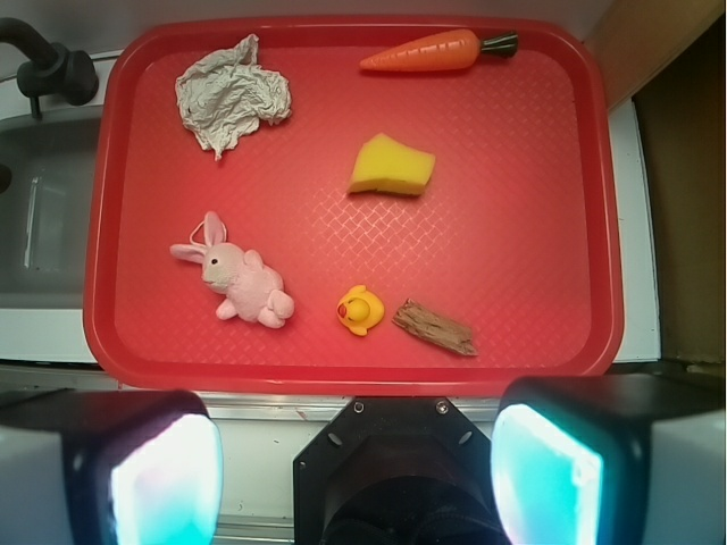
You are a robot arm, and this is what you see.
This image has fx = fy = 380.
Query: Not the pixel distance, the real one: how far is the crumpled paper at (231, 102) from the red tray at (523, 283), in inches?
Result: Best guess: 11.4 in.
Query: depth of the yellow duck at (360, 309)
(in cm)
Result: Its depth is about 28.7 cm.
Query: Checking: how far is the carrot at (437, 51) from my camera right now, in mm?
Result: Roughly 305 mm from the viewpoint.
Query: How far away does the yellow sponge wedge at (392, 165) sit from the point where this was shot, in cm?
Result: About 29.2 cm from the camera.
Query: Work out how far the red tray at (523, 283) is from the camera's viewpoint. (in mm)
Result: That's 304 mm.
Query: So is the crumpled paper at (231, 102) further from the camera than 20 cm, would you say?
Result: yes
